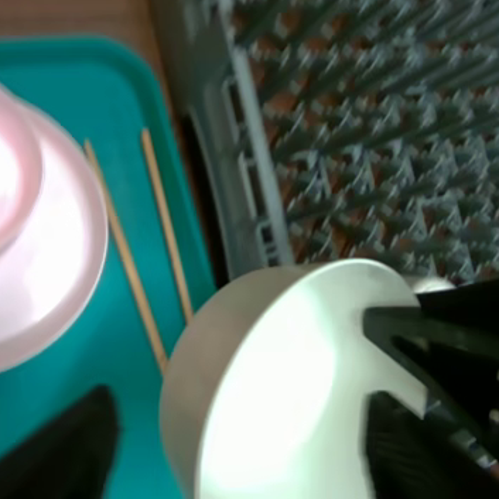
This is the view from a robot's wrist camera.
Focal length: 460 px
Q1. Measuring x from the photo's centre, increasing to the left, is the grey dish rack @ (380, 105)'s horizontal error positive or negative?
A1. Negative

Q2. Ignoring the half of the frame that the part of the grey dish rack @ (380, 105) is in, which half remains to look at, right or left?
A2. Left

